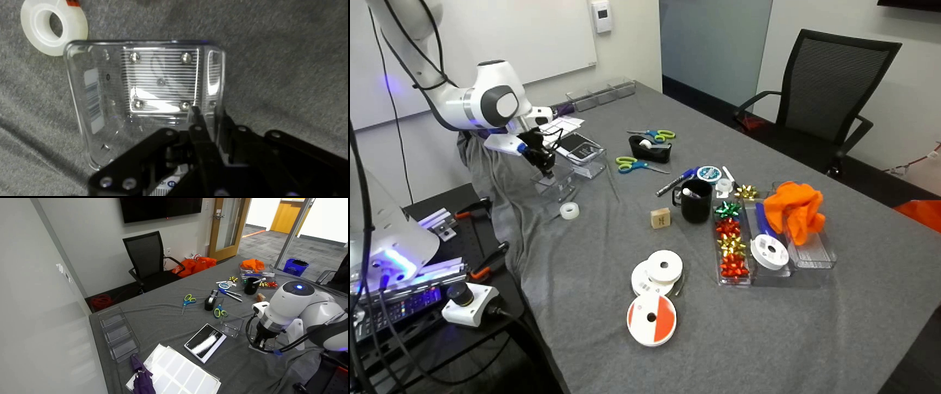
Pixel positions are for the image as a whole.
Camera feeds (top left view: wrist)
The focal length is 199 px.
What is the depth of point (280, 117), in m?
0.21
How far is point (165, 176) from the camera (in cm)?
11.8
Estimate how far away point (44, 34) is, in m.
0.19
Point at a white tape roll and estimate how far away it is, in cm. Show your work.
Location: (75, 27)
Edge pixels: (22, 28), (88, 28)
Size in pixels = 88 - 22 = 66 px
Physical size ~ 6.0 cm
Depth = focal length * physical size / size in pixels = 199 * 6.0 / 66 = 18.1 cm
